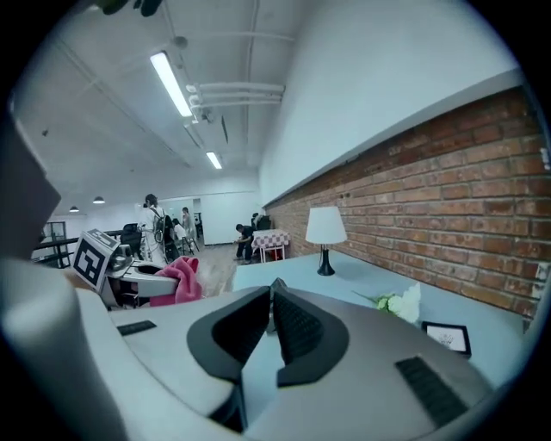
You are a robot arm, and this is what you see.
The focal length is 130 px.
Which is closer to where the photo was taken from, point x=188, y=158 or point x=186, y=265?
Answer:
point x=186, y=265
How much distance separates the camera from point x=367, y=129?
Answer:
45.8 centimetres
Camera distance of point x=297, y=102?
Answer:
104.6 centimetres
In this image, is point x=211, y=295 over 100 centimetres away from the camera? Write 1 for yes and 0 for no.
Answer:
1
Tell me whether point x=261, y=273 is closer to the camera than point x=256, y=212. Write 1 for yes and 0 for no.
Answer:
1
So how far is point x=188, y=158 from point x=367, y=129?
Answer:
508.7 centimetres
